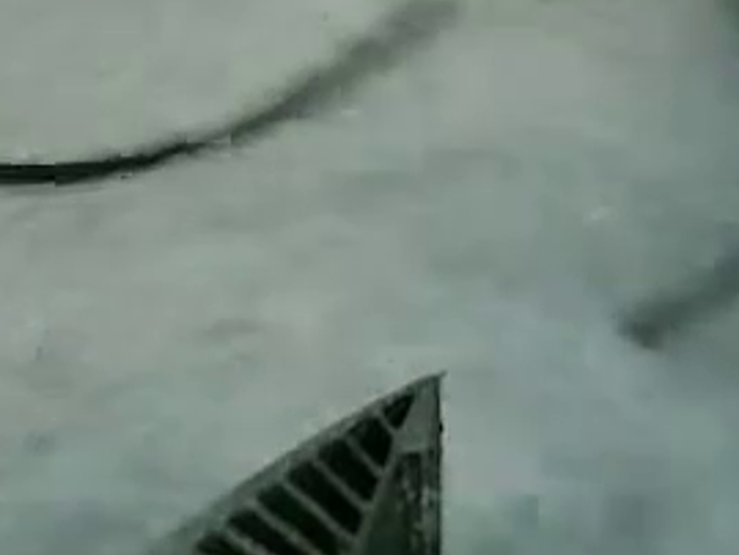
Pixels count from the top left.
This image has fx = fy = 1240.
As for the point at 649,303 and the point at 638,9, the farther away is the point at 638,9.
The distance between the lens and the point at 504,177 is 22.7 centimeters.
In the real scene, the point at 39,465 and the point at 504,177 are separated by 9.6 centimeters, point to point.
The distance between the lens and the point at 20,157 is 26.4 centimeters.
